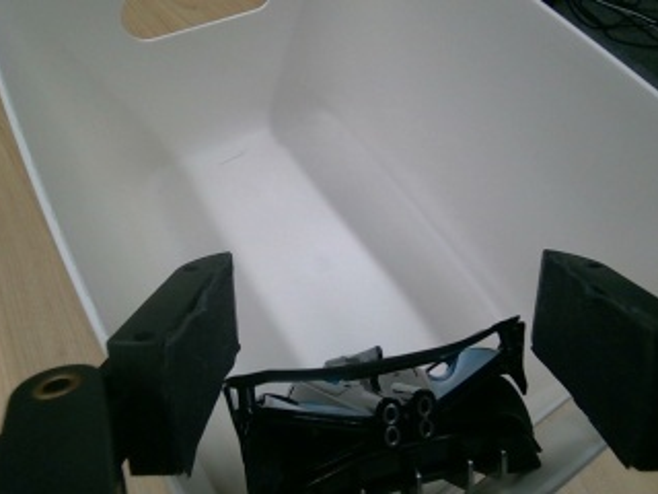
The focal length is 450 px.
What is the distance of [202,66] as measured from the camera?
276mm

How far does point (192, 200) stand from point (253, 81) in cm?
9.1

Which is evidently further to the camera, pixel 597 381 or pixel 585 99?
pixel 585 99

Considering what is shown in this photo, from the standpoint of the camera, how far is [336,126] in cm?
32.8

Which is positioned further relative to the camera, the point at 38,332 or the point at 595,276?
the point at 38,332

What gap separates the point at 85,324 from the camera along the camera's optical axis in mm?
252

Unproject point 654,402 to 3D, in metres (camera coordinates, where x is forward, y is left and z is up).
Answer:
(0.065, -0.049, -0.024)

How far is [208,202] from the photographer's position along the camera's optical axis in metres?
0.295

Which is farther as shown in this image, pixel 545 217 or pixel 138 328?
pixel 545 217

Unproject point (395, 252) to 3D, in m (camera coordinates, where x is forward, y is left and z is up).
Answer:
(0.281, -0.042, -0.003)

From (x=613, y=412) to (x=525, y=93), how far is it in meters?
0.168

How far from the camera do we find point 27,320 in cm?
25.2

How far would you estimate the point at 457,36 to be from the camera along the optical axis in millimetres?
220

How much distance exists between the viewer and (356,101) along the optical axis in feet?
1.011

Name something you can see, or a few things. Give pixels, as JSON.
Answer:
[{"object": "cut-out handle", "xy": [190, 17]}]

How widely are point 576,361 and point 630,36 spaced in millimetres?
1814

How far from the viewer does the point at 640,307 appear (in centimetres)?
7.1

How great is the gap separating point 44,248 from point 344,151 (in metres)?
0.200
